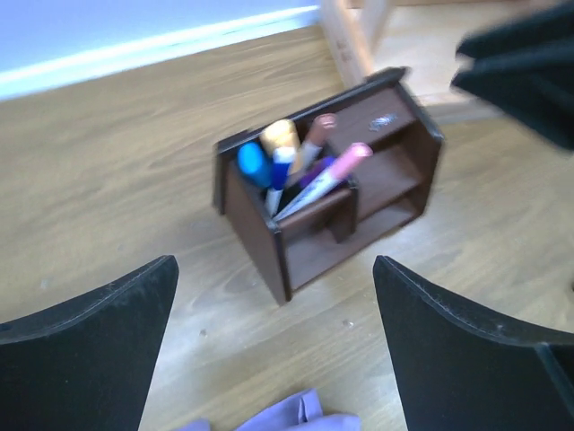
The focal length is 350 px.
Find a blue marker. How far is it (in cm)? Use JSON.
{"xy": [252, 161], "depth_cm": 26.6}
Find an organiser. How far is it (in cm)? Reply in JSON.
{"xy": [383, 197], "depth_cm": 34.1}
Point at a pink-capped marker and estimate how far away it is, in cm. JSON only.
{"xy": [327, 180], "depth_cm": 26.1}
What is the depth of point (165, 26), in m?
0.471
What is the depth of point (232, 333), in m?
0.359
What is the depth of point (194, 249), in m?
0.383
